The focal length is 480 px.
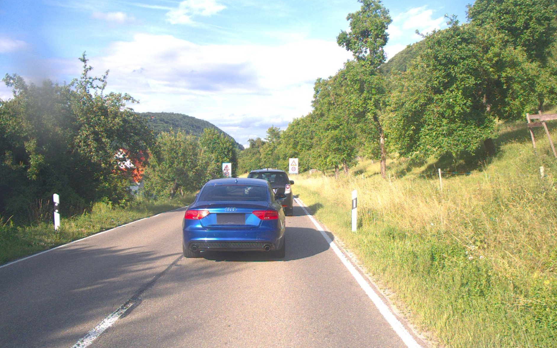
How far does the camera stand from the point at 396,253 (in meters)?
8.22

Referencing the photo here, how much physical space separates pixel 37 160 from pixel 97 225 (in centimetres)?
340

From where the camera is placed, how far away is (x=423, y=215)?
34.3ft

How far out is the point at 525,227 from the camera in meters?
7.79

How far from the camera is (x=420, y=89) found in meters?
21.3

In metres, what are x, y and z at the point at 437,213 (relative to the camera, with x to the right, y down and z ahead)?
(3.17, 0.75, 9.52)

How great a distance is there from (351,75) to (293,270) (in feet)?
62.3

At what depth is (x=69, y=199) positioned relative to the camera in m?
16.8

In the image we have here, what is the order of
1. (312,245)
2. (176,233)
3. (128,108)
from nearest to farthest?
1. (312,245)
2. (176,233)
3. (128,108)

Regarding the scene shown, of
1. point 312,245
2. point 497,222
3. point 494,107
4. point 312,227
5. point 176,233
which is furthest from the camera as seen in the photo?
point 494,107

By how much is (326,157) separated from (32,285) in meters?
40.1

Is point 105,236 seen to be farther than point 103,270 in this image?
Yes

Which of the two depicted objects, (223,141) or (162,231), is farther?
(223,141)

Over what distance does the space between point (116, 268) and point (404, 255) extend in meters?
4.62

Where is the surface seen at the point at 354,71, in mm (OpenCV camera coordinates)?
(3999, -5156, 25332)

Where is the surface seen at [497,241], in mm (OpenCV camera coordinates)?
(3445, 1007, 7509)

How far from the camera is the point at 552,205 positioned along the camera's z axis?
835 centimetres

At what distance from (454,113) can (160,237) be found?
50.6 ft

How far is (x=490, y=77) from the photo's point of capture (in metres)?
19.7

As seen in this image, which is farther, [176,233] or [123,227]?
[123,227]

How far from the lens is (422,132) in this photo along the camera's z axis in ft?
70.7

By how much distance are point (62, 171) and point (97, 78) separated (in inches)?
233

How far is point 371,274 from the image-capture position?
24.5 ft
